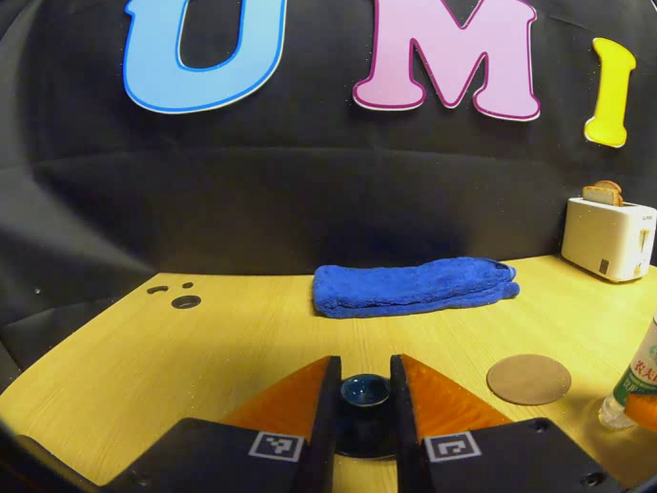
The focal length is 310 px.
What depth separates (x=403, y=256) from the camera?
1.842ft

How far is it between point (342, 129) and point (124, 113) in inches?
15.11

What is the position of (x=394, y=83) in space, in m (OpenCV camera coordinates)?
(0.097, -0.282, 0.392)

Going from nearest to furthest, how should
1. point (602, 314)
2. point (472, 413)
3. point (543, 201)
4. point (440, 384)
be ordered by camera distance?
point (472, 413) → point (440, 384) → point (602, 314) → point (543, 201)

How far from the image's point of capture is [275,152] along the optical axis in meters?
0.45

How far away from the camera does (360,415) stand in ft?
0.36

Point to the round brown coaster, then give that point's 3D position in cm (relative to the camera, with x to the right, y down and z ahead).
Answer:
(528, 380), at (20.3, 16.9, 23.9)

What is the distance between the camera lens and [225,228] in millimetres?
531

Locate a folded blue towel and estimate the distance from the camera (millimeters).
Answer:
(416,286), 485 millimeters

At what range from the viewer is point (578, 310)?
0.34 meters

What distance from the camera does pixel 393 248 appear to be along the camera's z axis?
0.55m

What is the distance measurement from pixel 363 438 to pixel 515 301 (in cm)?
42.9

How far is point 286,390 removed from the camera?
4.46 inches

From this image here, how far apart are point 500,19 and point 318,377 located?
61.5 cm

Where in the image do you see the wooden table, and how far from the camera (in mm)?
(206, 346), 366 mm

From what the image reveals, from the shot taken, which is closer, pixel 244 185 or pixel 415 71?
pixel 415 71

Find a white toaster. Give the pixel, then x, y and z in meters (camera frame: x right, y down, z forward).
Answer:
(609, 236), at (0.510, -0.001, 0.375)

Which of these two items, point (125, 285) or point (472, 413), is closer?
point (472, 413)

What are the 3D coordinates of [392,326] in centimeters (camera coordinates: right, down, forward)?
(8.8, 13.1, 41.1)

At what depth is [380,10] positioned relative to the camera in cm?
32.8

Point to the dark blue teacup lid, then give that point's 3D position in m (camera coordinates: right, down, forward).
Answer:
(365, 397), at (0.015, 0.078, 0.121)

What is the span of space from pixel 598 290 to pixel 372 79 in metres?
0.57
